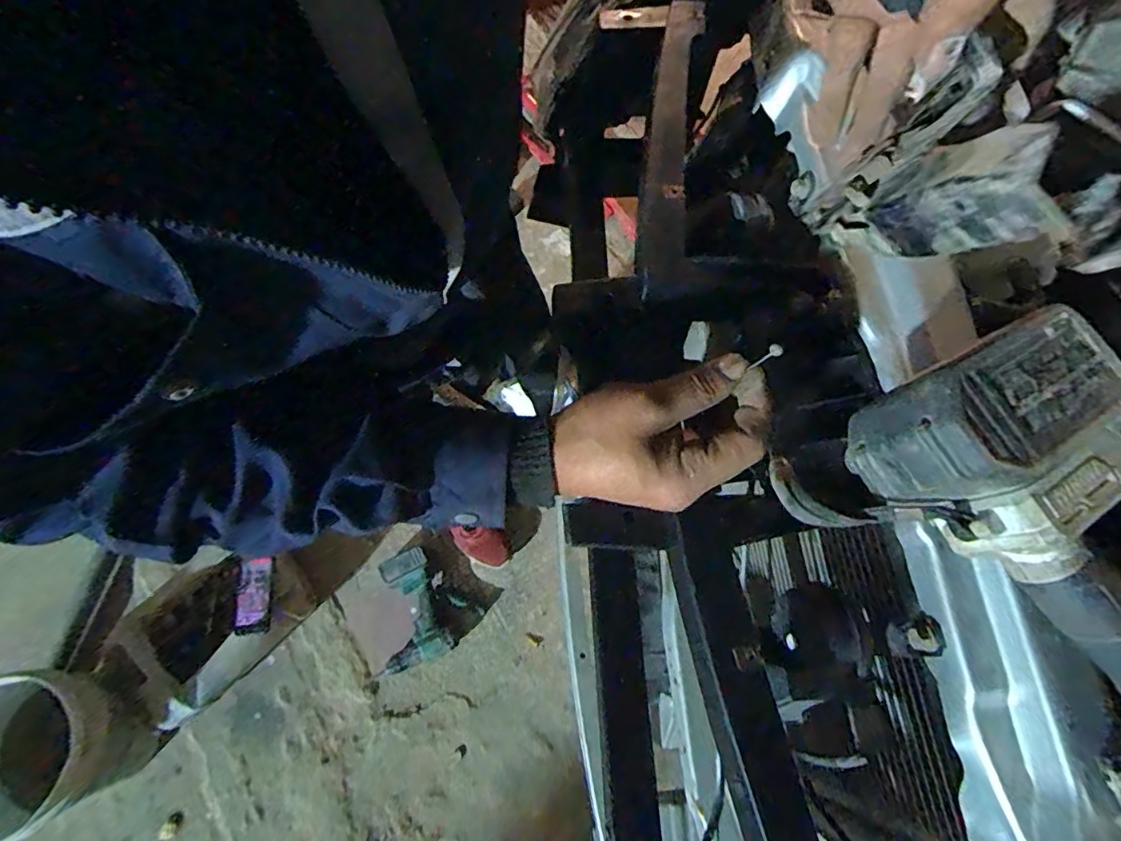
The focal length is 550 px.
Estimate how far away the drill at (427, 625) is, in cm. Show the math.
Edge pixels: (417, 545), (417, 665)
True size ≈ 26.4 cm
Size in pixels = 665 - 545 = 120 px
Depth = focal length × true size / size in pixels = 550 × 26.4 / 120 = 121.0 cm
